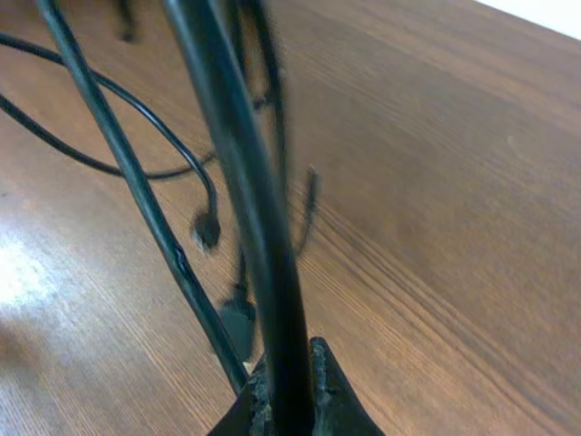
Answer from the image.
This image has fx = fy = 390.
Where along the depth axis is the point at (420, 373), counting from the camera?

0.303 meters

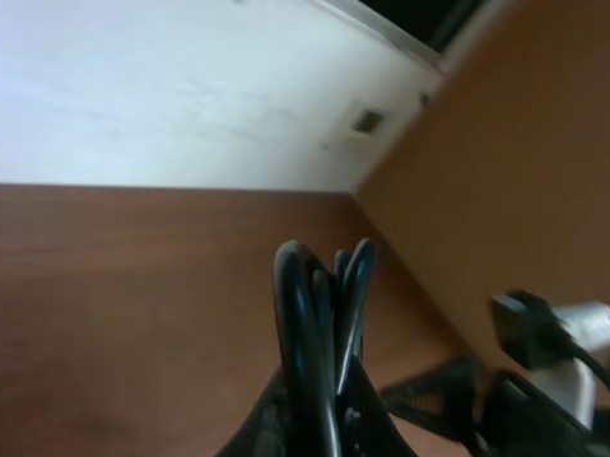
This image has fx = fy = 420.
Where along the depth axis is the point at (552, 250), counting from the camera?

0.803 meters

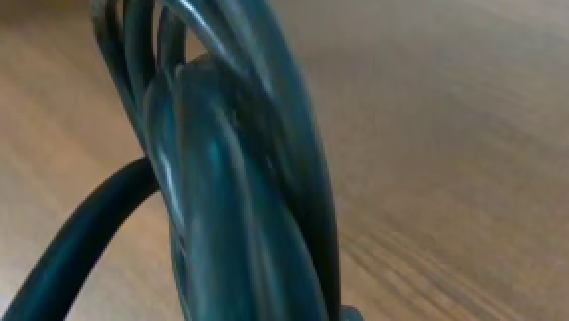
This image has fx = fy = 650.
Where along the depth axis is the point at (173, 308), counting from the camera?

0.452 meters

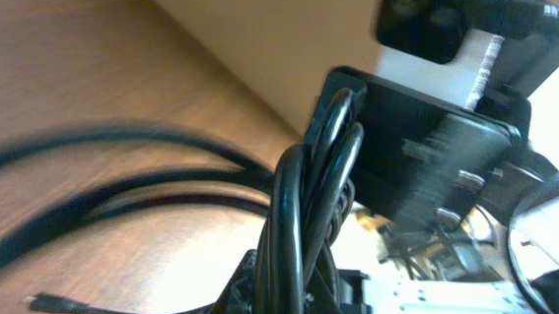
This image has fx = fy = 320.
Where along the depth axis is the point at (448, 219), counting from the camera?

0.168 meters

